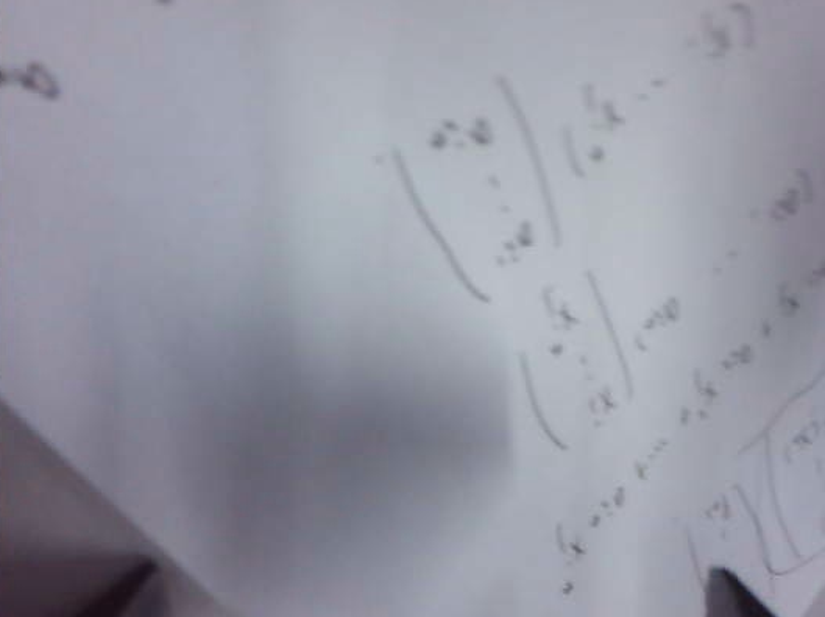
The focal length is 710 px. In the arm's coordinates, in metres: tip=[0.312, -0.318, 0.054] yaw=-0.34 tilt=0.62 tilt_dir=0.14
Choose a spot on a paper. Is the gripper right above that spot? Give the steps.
Paper: at (456, 200)
Going straight down, the gripper lands at: (365, 497)
Gap right in the picture ≈ 0.015 m
Gap up in the picture ≈ 0.048 m
Picture right, in the arm's axes = (cos(yaw), sin(yaw)) = (cos(-0.34), sin(-0.34)) = (0.943, -0.333)
Picture up, in the arm's axes = (-sin(yaw), cos(yaw)) = (0.333, 0.943)
Move = gap right × picture right + gap up × picture up = 0.015 × (0.943, -0.333) + 0.048 × (0.333, 0.943) = (0.030, 0.040) m
Target = tip + move = (0.312, -0.318) + (0.030, 0.040) = (0.342, -0.278) m
Distance to move = √(0.030² + 0.040²) = 0.050 m
Lined up (within 0.02 m)? 0.050 ≥ 0.02, so no
